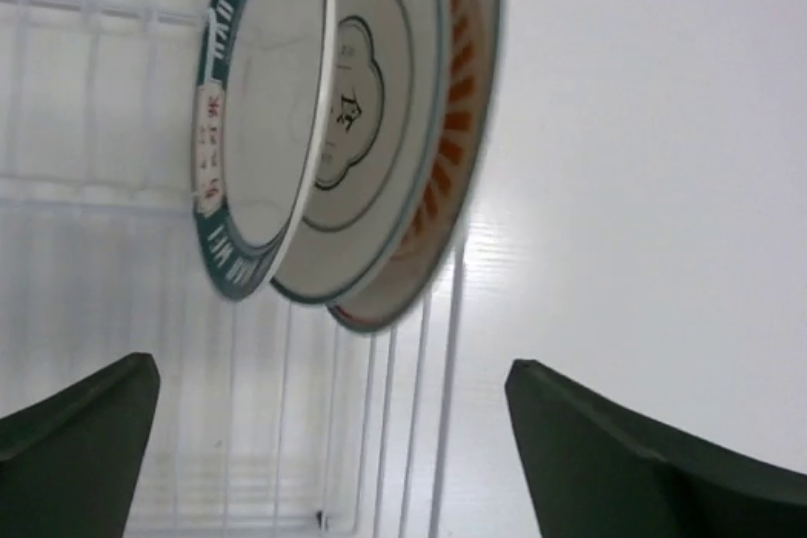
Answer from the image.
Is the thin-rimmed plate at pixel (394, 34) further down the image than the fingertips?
No.
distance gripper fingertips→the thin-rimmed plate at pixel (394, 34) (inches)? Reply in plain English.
The thin-rimmed plate at pixel (394, 34) is 5.8 in away.
